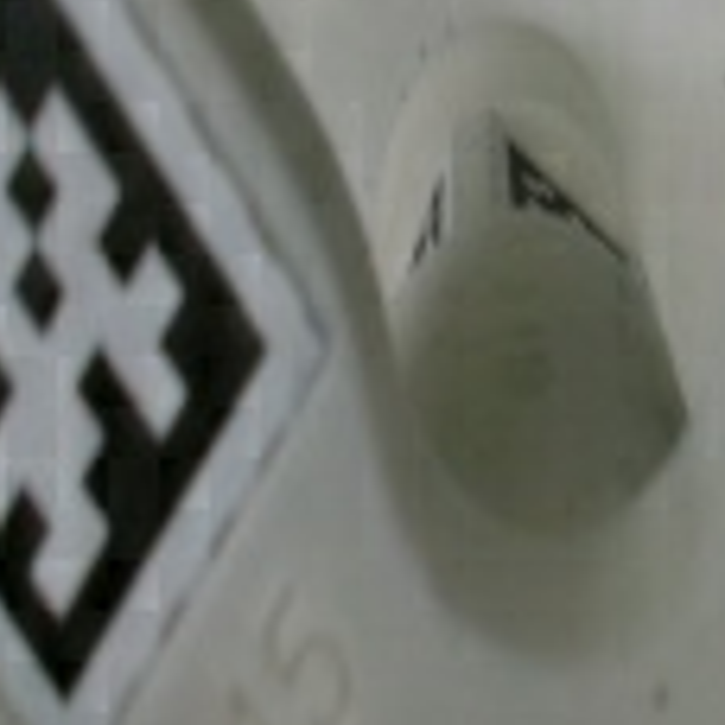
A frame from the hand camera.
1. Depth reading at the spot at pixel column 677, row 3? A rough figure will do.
16 centimeters
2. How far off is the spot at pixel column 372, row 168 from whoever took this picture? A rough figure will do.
16 centimeters
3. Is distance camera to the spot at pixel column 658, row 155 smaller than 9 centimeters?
no
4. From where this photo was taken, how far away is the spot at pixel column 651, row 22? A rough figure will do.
16 centimeters
